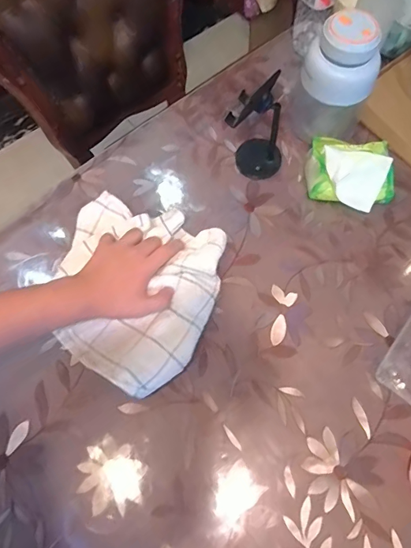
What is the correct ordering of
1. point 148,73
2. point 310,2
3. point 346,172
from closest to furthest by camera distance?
1. point 346,172
2. point 310,2
3. point 148,73

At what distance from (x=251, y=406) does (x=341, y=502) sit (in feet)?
0.506

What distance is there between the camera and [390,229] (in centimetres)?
64.3

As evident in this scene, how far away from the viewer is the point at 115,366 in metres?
0.561

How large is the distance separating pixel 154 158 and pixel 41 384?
0.396 m

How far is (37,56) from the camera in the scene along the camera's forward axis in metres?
0.832

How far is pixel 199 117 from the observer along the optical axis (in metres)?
0.741

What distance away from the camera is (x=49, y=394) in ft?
1.911

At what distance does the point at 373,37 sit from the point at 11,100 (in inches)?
62.81

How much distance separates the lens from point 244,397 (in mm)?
565

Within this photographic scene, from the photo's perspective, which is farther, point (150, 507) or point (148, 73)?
point (148, 73)

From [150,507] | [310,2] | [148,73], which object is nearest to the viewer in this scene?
[150,507]

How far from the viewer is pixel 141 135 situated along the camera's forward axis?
733 millimetres

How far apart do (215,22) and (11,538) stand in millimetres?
2142

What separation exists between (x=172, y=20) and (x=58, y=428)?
899 mm

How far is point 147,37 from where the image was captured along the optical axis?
935 millimetres

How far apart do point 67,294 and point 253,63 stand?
0.577 m

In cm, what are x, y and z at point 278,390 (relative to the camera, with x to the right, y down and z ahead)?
(10.0, 15.8, 56.4)

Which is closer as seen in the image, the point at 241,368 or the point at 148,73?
the point at 241,368

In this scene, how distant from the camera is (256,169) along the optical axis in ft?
2.246

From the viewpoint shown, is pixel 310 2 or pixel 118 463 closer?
pixel 118 463

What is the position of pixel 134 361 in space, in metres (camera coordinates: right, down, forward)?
(-0.093, 0.116, 0.562)

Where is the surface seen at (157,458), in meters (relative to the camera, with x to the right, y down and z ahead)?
(-0.060, 0.236, 0.546)
